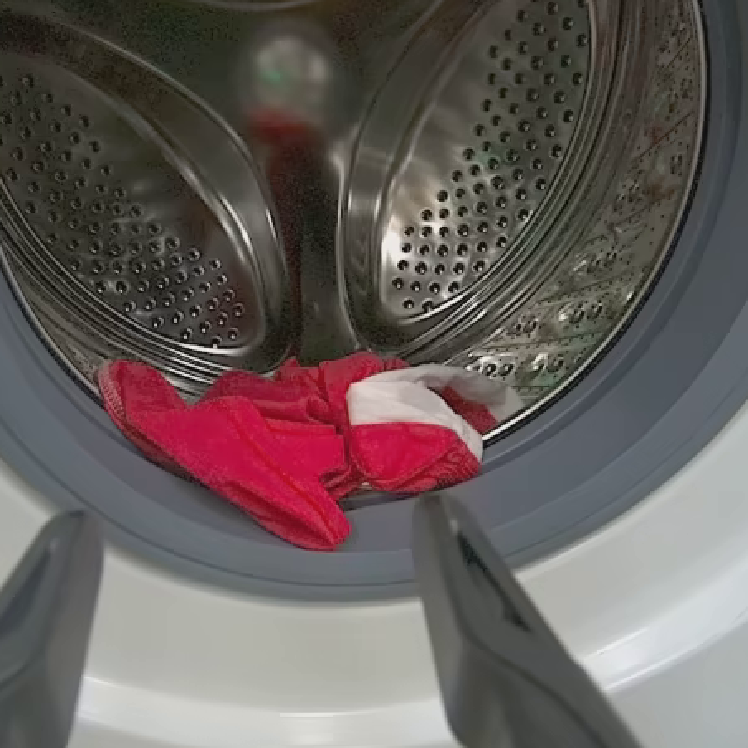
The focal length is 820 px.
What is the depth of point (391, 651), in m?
0.367
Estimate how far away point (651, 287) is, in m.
0.346
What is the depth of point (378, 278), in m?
0.644
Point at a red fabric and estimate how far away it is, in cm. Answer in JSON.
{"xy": [260, 442], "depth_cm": 36.1}
